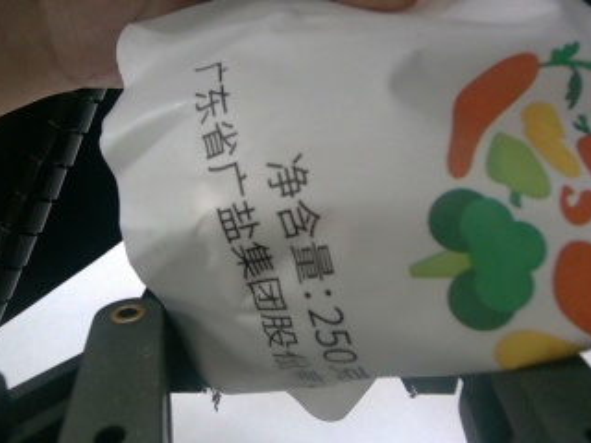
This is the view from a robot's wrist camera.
Find the depth of the white bag at (314, 157). I need it in meters.
Answer: About 0.065 m.
Straight-line distance, the surface at (340, 139) to the white bag at (314, 157), in meters?
Answer: About 0.005 m.
Looking at this photo, what's the depth of the surface at (340, 139), in meters?
Answer: About 0.065 m.
From where this photo was taken, how far away is the surface at (82, 277), in meters?
Answer: About 0.416 m.
quick q: the surface at (58, 353) farther from cam than the surface at (471, 359)?
Answer: Yes.
Distance of the surface at (379, 338) from the lens, in meters?
Answer: About 0.067 m.
